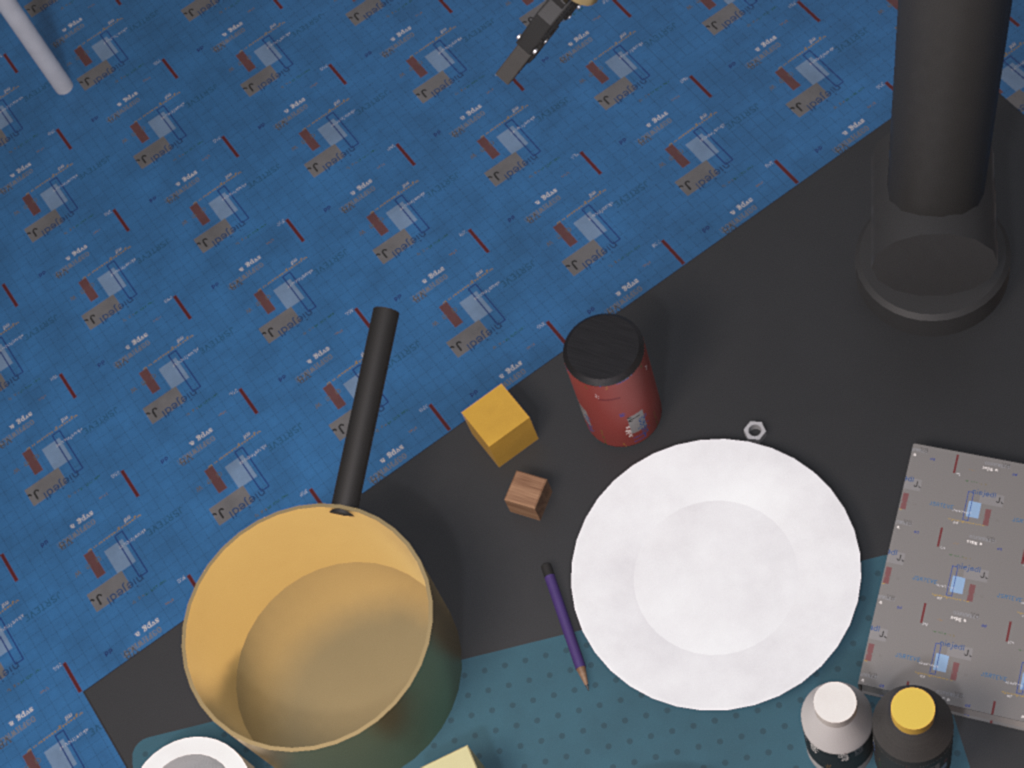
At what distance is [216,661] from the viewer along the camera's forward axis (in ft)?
4.720

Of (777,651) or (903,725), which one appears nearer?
(903,725)

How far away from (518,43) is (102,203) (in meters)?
1.434

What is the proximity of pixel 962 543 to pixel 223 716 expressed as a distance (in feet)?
1.945

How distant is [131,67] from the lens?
2667 mm

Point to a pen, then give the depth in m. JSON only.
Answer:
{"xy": [565, 622], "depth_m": 1.439}

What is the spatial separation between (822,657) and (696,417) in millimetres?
242

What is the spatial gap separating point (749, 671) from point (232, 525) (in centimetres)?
104.3

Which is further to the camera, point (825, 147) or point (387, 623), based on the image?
point (825, 147)

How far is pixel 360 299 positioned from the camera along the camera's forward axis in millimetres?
2398

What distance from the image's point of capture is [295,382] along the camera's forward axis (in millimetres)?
2358

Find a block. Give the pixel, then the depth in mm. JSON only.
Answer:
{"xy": [500, 425], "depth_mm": 1496}

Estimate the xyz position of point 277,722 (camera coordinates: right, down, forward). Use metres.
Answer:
(-0.191, 0.276, 1.454)

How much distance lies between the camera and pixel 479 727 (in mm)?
1422

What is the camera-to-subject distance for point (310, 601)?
4.912 ft

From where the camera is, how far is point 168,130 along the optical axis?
259.7cm

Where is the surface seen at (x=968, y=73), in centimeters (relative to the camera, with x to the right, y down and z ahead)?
(31.3, -21.3, 122.3)

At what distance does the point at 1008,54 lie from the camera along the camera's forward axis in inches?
93.48

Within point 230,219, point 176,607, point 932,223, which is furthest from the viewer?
point 230,219
